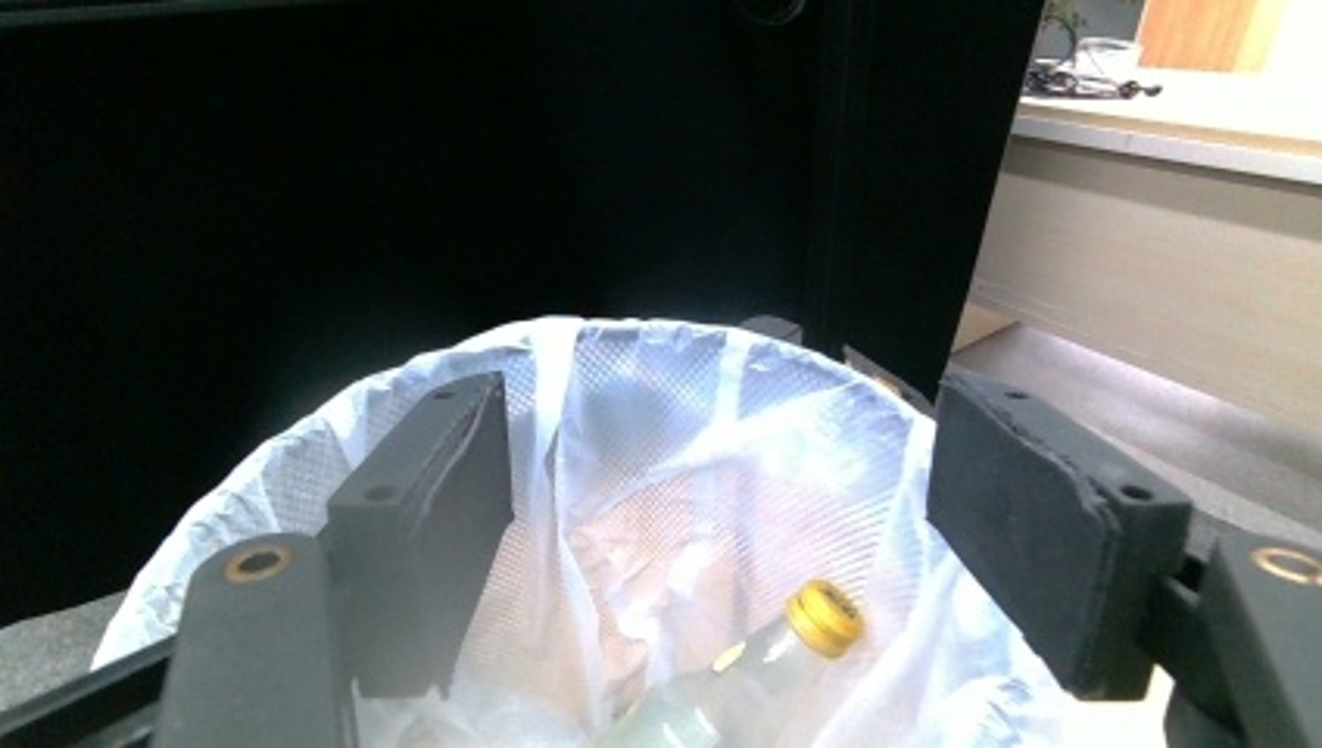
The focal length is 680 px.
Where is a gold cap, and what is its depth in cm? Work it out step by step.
Pixel: (821, 615)
Opposite edges: (799, 592), (852, 644)
Apparent span = √((852 - 799)² + (644 - 592)²) = 74 px
Physical span ≈ 2.7 cm
Depth = focal length · physical span / apparent span = 680 · 2.7 / 74 = 24.8 cm
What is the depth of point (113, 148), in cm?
80.3
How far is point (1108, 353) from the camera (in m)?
1.558
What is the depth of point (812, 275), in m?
1.360
